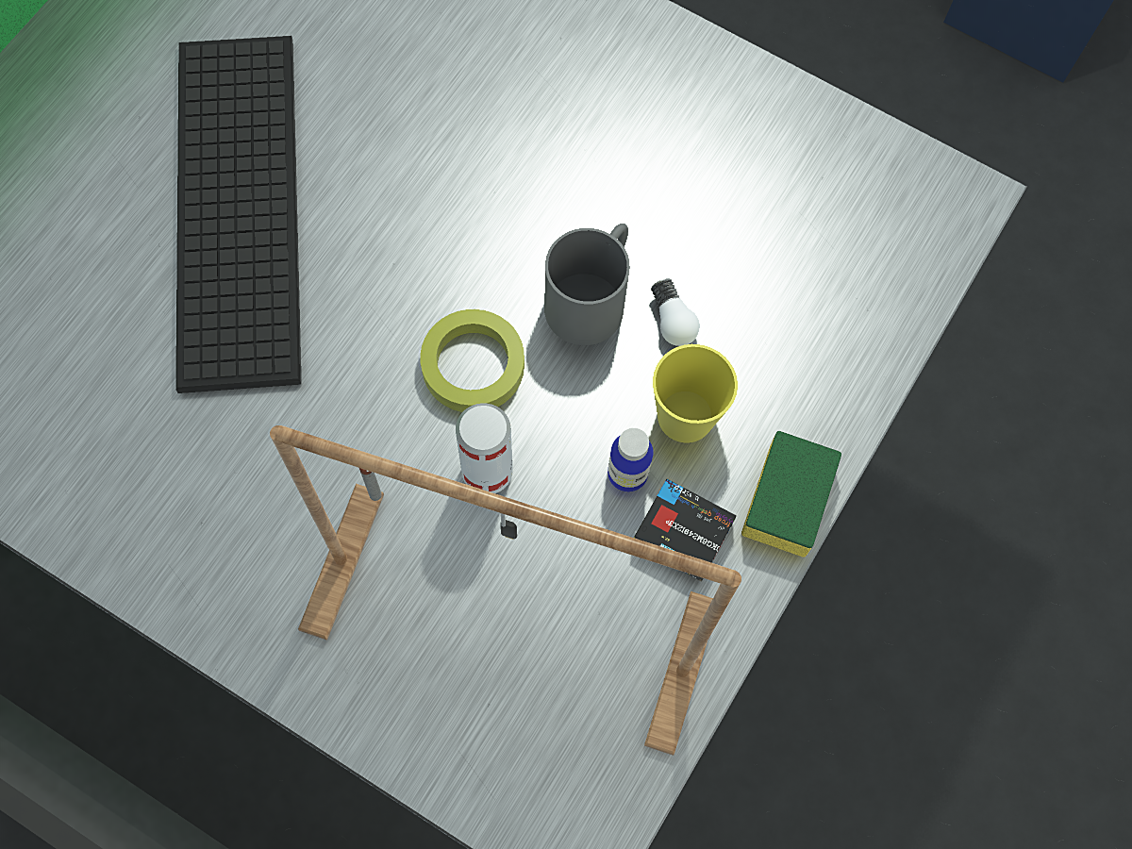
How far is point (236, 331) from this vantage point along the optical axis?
1503 mm

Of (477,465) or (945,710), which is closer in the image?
(477,465)

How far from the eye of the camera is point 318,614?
4.597ft

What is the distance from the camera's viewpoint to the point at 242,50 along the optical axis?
162.2 cm

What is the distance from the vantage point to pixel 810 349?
60.06 inches

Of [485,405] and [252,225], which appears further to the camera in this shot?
[252,225]

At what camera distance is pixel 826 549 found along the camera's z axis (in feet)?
7.38

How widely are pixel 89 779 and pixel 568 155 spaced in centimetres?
94.0

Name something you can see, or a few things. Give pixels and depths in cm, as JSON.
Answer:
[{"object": "keyboard", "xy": [237, 216], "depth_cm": 155.1}, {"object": "cup", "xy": [692, 391], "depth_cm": 149.8}]

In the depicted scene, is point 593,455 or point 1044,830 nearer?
point 593,455

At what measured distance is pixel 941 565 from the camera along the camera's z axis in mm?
2246

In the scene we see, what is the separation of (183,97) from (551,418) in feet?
1.86

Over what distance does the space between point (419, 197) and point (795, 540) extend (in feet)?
1.86

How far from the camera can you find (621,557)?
1.44 metres

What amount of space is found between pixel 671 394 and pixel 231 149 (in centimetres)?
56.5

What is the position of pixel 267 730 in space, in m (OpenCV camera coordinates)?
(-0.452, 0.464, 2.134)

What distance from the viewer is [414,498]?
1.46m

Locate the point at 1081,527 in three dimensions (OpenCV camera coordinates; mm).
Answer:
(832, 167, 2273)
